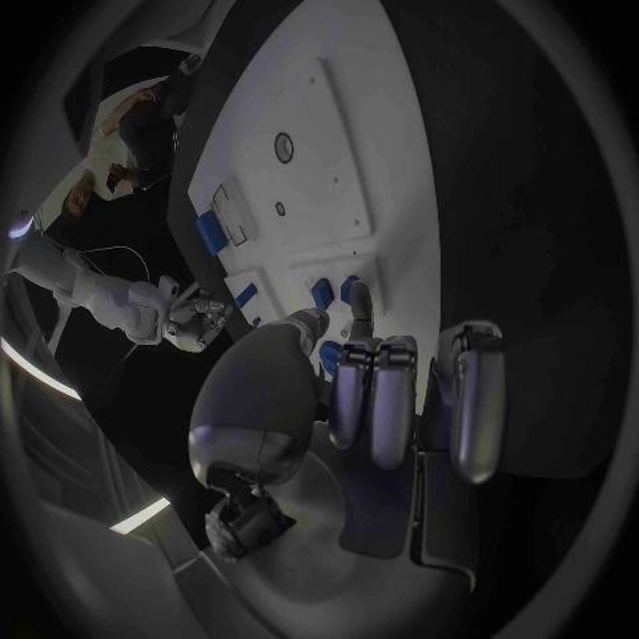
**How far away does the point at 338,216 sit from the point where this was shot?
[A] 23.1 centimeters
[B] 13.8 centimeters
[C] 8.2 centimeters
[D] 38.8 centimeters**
B

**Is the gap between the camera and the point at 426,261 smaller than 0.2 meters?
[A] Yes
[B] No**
A

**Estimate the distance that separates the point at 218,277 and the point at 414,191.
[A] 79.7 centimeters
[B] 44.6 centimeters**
B

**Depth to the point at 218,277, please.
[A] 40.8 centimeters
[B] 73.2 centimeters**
A

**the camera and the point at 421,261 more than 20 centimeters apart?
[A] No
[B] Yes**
A

